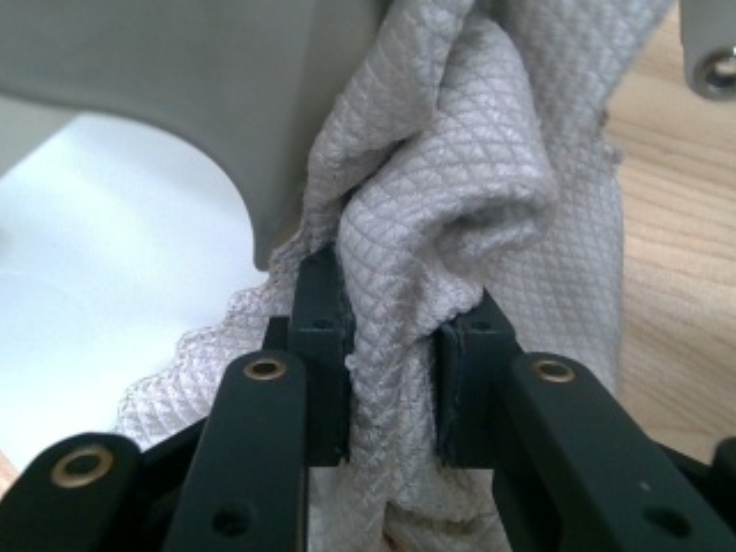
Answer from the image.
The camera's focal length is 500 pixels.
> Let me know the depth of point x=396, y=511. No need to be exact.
around 0.09m
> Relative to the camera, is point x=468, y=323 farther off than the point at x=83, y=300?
no
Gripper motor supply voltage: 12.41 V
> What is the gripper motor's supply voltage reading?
12.41 V
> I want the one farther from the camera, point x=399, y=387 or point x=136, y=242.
point x=136, y=242
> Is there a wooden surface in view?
Yes, there is.
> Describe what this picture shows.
A black two-fingered gripper holds a crumpled light grey cloth with a diamond-patterned texture, with a smooth grey object, a white surface and light wood around it.
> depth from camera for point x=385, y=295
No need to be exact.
around 0.08m
